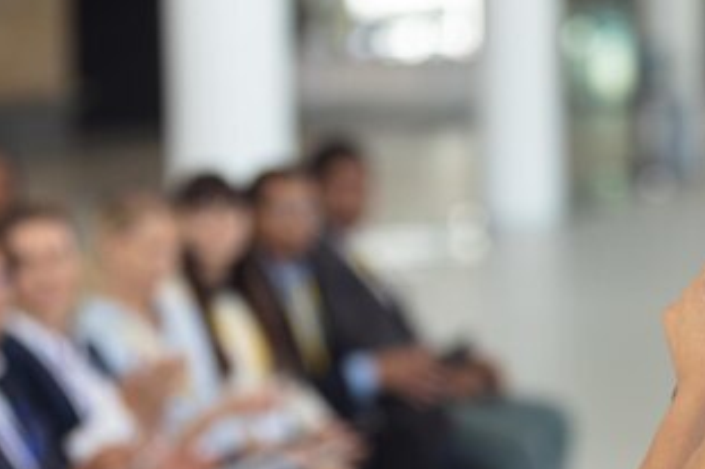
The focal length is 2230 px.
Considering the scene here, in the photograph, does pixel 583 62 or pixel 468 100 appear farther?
pixel 468 100

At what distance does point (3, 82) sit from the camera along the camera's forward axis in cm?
2385

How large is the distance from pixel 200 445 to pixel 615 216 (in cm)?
1329

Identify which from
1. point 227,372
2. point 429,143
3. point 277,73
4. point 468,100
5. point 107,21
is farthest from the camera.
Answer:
point 468,100

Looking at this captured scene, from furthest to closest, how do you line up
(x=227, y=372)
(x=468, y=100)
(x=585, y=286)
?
(x=468, y=100) → (x=585, y=286) → (x=227, y=372)

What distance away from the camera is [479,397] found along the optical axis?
21.4ft

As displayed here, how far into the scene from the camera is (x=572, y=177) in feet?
62.1

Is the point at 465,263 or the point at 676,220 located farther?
the point at 676,220

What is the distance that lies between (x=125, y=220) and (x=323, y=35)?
25.8 meters

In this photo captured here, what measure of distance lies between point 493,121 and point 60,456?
43.1 ft

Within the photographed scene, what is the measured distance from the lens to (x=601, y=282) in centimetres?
1377

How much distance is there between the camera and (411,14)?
31.0 metres

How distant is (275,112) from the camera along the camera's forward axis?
9503 millimetres

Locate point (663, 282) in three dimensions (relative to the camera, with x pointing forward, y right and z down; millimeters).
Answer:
(13978, 1960, 299)

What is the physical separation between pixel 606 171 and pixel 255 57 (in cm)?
1087

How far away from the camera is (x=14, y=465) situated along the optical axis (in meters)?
4.36

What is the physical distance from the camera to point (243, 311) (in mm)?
6044

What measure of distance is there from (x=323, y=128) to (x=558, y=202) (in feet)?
43.3

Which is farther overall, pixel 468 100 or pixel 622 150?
pixel 468 100

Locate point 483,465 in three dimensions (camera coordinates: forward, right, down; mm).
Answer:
(6268, 371, 654)

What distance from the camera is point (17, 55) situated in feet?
78.1

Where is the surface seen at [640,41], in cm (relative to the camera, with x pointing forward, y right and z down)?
(2142, 277, -186)

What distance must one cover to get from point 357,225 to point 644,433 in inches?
76.0
